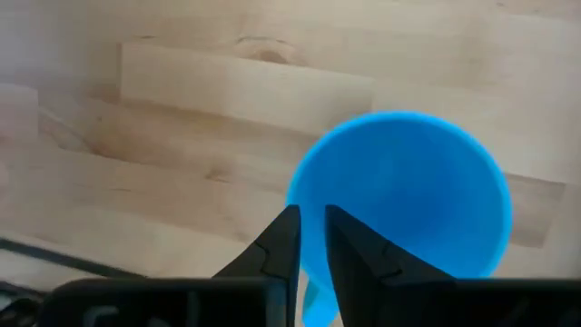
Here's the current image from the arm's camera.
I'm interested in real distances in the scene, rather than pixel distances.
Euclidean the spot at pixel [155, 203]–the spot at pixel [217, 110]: 0.095 m
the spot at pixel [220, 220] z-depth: 0.232 m
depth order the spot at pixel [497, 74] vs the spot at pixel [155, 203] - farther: the spot at pixel [155, 203]
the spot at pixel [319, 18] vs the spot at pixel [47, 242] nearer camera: the spot at pixel [319, 18]
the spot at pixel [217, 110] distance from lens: 0.216 m
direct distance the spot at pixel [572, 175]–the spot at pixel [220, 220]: 0.238 m
